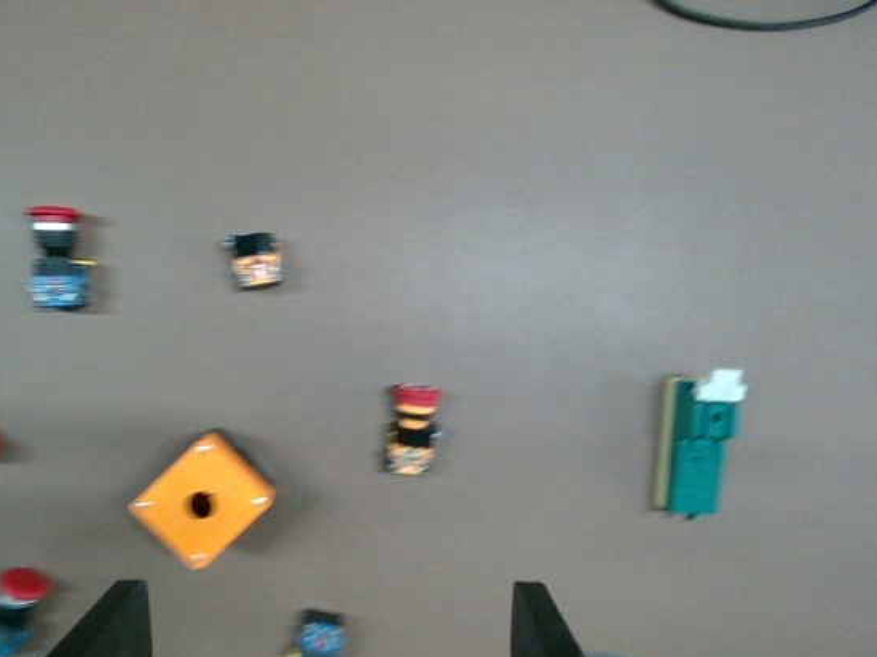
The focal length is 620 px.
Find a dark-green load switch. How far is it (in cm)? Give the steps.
Location: (699, 407)
Edges: (687, 515), (706, 378)
Size in pixels = sqrt((706 - 687)**2 + (515 - 378)**2) = 138 px
Real size ~ 12.5 cm
Distance = focal length * real size / size in pixels = 620 * 12.5 / 138 = 56.2 cm
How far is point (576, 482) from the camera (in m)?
0.563
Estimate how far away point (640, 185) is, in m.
0.538
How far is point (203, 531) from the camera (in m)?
0.473
